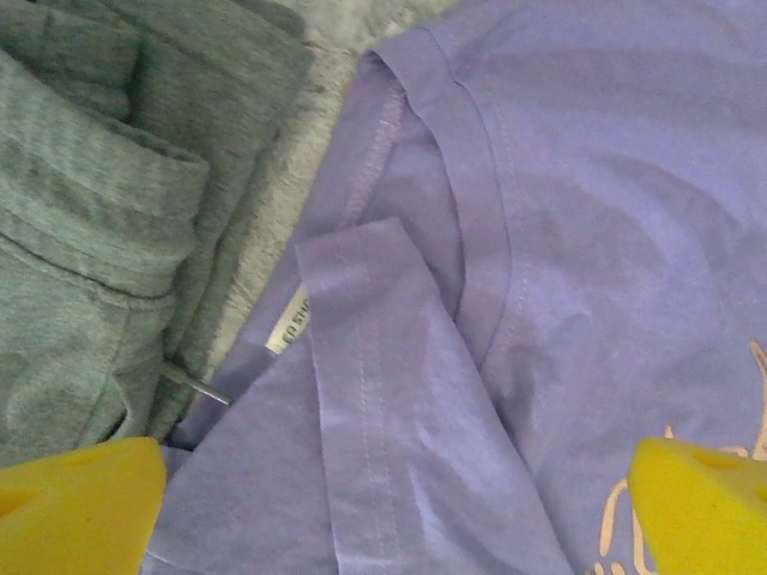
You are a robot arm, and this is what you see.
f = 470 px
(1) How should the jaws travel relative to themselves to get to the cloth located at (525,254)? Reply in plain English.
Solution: 5.0 cm to the right, 0.5 cm up and 10.1 cm forward.
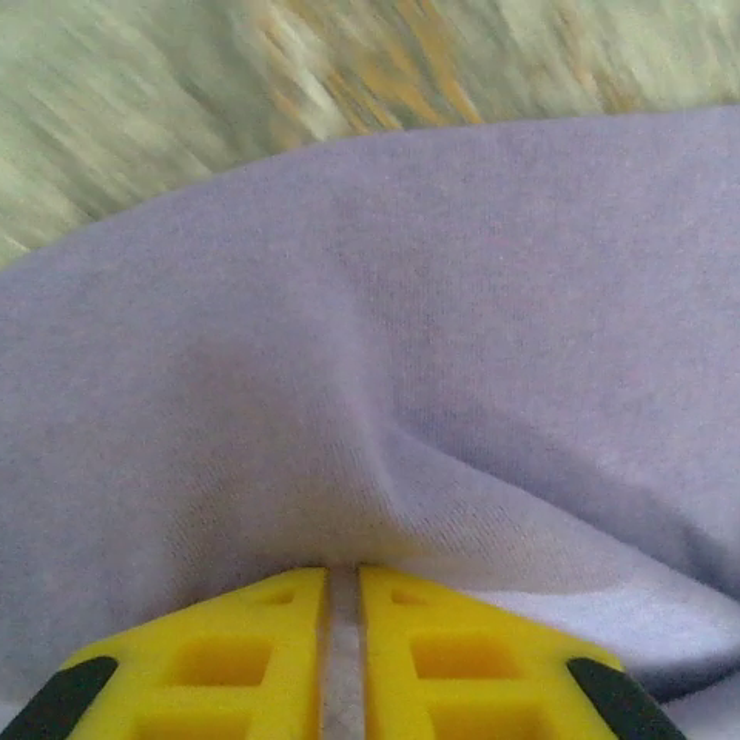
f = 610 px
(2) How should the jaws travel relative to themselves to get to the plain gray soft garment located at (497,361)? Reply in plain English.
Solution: 2.3 cm to the right, 3.4 cm up and 1.3 cm forward.
